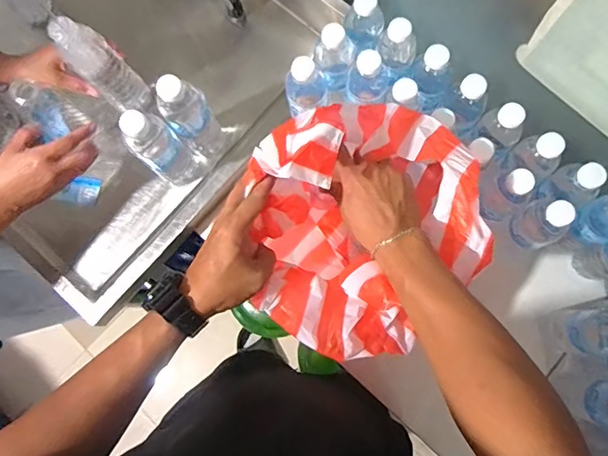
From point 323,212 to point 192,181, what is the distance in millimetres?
218

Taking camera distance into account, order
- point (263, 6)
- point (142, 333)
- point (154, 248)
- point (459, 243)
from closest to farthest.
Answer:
point (142, 333) < point (459, 243) < point (154, 248) < point (263, 6)

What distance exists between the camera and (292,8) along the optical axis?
81.9 cm

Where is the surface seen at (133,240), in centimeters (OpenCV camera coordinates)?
(-26.9, 2.0, 75.2)

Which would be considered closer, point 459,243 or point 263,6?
point 459,243

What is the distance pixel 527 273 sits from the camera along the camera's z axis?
731 millimetres

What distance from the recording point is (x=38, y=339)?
5.367 feet

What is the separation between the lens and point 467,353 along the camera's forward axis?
1.282 feet

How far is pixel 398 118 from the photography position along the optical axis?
54.8 centimetres

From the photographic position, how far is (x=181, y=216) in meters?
0.75

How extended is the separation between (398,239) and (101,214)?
53.2 cm

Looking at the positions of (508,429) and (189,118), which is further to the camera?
(189,118)

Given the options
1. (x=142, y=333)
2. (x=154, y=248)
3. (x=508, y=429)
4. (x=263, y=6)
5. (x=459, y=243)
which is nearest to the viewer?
(x=508, y=429)

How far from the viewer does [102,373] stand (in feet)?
1.46

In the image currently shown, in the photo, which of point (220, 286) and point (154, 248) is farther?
point (154, 248)

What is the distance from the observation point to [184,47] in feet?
2.58

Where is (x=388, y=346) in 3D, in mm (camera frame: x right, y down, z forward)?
(102, 142, 556)

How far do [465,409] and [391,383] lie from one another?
36.4 centimetres

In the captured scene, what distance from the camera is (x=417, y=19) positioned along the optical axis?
2.063 ft

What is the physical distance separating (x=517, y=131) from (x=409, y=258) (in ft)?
0.92

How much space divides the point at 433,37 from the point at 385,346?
1.364 feet

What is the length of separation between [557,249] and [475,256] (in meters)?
0.31

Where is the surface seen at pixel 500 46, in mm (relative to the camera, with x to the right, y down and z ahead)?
(254, -236, 592)
